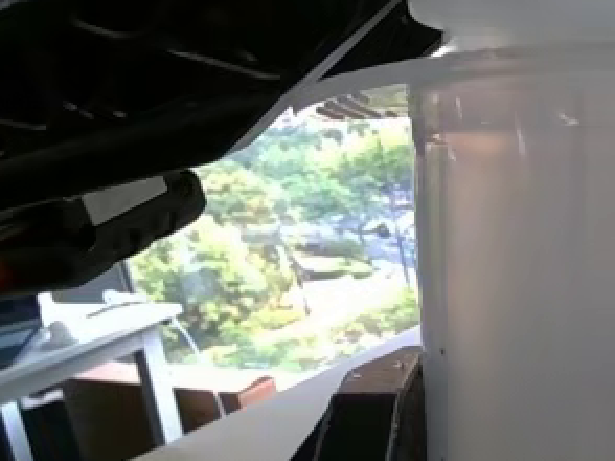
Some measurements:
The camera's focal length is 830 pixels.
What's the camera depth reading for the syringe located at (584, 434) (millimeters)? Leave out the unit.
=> 74
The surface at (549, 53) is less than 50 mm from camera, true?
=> nope
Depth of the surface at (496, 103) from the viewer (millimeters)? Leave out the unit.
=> 75
